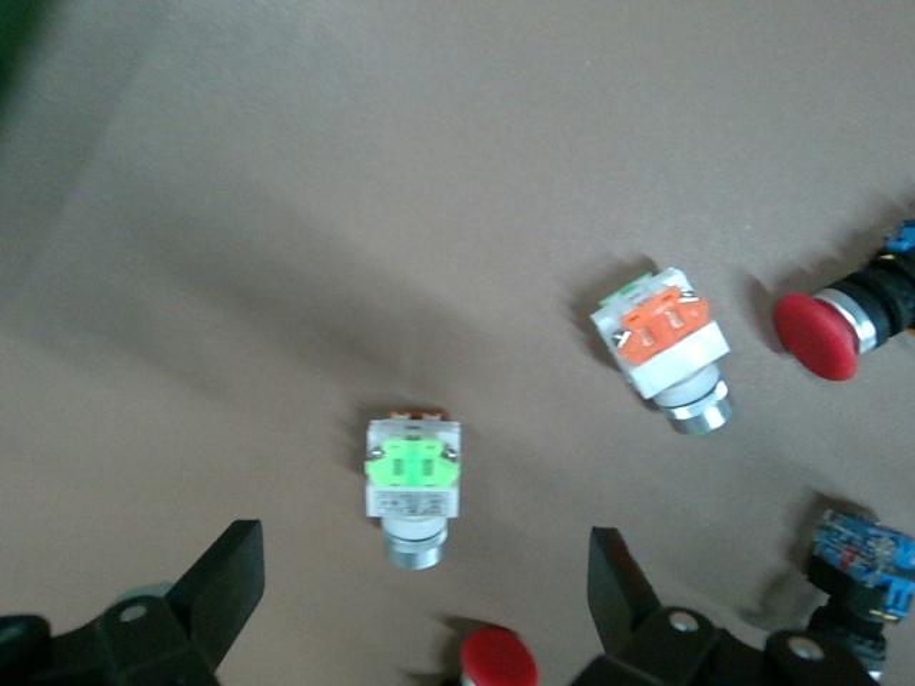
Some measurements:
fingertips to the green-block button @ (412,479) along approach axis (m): 0.052
